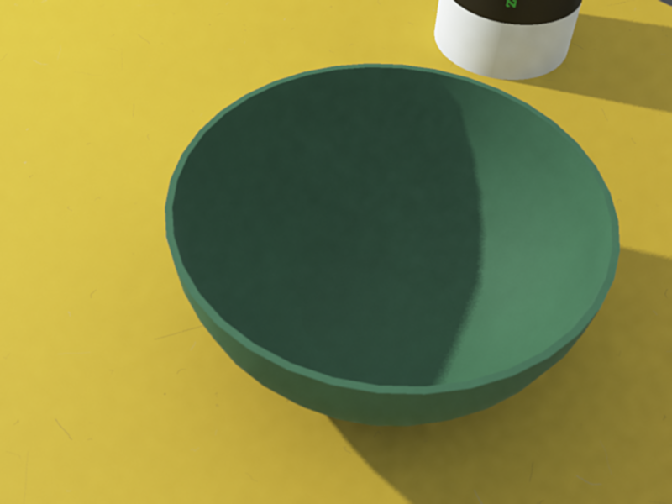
Q1. What's the straight distance from pixel (223,471) over to the bowl at (391,241)?
A1. 14.5 centimeters

Q2. What's nearer the camera in this picture, pixel (665,485) or pixel (333,260)?
A2. pixel (665,485)

Q3. Which object, pixel (223,471) or the bowl at (391,241), has more distance to the camera?
A3. the bowl at (391,241)

Q4. Distance of pixel (230,136) from the lens?
A4. 38.6 centimeters

Q5. Which is the more distant of pixel (428,256) and pixel (613,248)?
A5. pixel (428,256)

